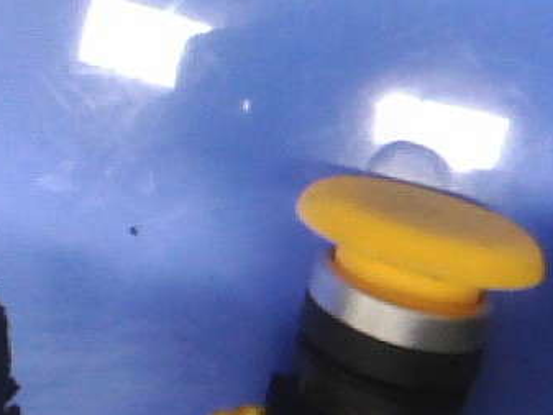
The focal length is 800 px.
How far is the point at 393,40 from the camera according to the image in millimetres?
141

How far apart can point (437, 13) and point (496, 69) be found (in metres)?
0.014

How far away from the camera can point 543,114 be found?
0.465 feet

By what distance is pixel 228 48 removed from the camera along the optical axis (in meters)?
0.142

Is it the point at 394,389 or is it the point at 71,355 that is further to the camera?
the point at 71,355

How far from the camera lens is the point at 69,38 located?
0.143 meters

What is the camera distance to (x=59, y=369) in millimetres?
153

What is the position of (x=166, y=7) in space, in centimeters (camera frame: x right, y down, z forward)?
(-2.0, -3.6, 14.1)

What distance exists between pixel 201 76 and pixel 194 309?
0.043 metres

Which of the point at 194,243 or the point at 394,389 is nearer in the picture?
the point at 394,389

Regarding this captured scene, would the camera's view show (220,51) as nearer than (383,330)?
No

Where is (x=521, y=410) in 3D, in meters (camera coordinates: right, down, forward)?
(0.045, 0.037, 0.151)

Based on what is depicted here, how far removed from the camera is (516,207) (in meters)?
0.145

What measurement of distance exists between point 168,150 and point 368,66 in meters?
0.039

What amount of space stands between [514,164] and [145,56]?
6.9 cm

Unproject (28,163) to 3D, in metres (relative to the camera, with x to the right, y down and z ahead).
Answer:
(-0.045, -0.008, 0.147)

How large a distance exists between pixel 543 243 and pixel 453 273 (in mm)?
40

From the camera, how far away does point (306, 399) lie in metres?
0.131

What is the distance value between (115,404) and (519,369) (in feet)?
0.245

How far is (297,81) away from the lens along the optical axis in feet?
0.469

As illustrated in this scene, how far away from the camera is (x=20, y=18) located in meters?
0.143
